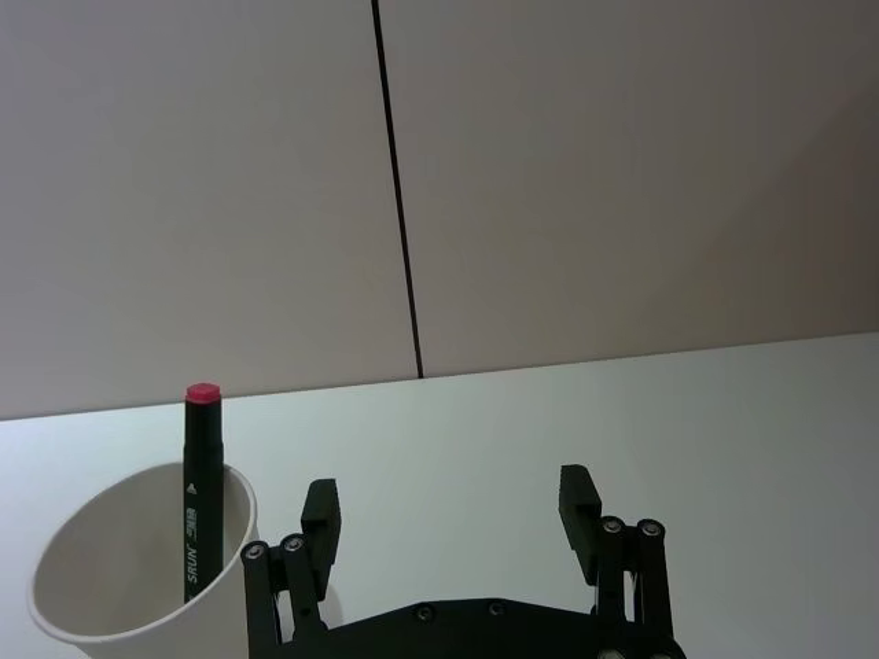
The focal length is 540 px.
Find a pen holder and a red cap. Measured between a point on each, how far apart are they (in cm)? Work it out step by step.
Pen holder: at (83, 563), depth ≈ 23.8 cm
Red cap: at (203, 393), depth ≈ 22.2 cm
Gap in the image plane ≈ 9.9 cm
Depth gap = 23.8 − 22.2 = 1.6 cm
Distance = √(gap in the image plane² + depth gap²) = √(9.9² + 1.6²) = 10.0 cm
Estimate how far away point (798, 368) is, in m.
0.462
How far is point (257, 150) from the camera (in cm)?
36.8
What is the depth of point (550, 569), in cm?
32.9
